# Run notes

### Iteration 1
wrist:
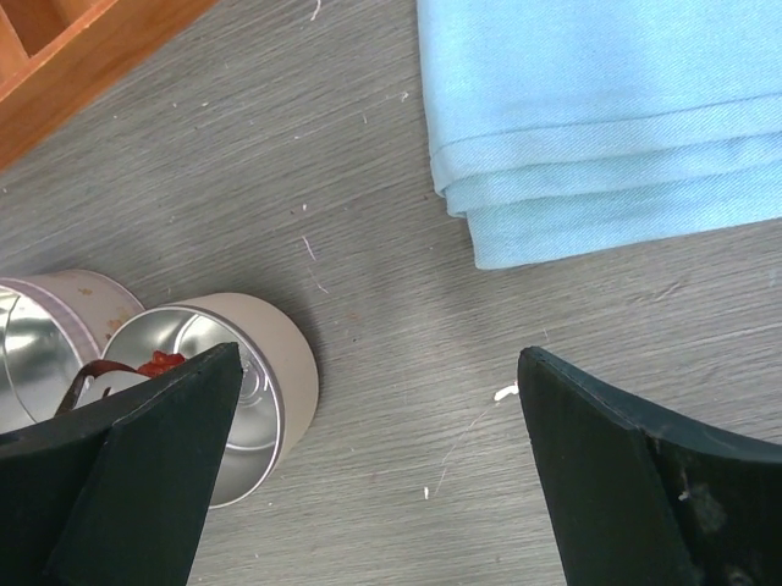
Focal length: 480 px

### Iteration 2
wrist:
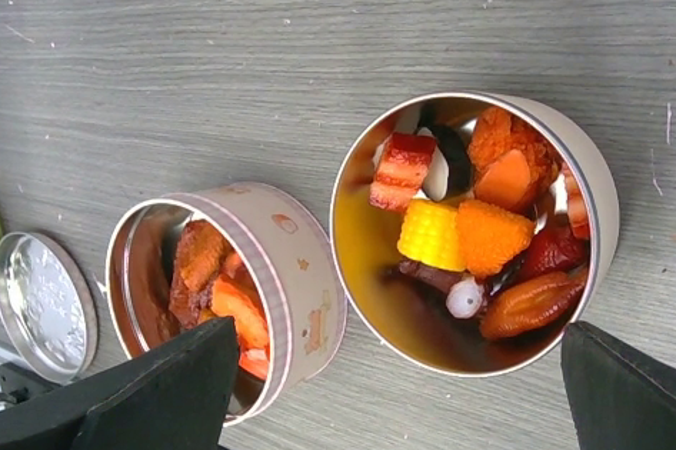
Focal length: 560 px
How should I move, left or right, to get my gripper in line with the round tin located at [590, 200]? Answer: Right
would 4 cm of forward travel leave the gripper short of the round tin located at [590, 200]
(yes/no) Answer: Yes
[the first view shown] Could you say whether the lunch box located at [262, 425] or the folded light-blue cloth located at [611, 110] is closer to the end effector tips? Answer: The folded light-blue cloth
